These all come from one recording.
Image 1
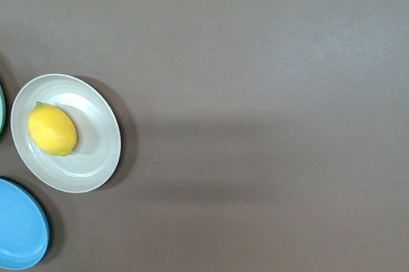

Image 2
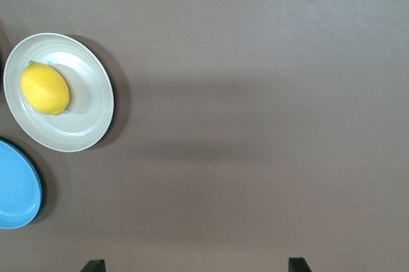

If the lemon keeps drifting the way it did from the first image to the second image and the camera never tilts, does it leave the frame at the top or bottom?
top
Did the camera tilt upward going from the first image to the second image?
no
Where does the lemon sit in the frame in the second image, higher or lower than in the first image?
higher
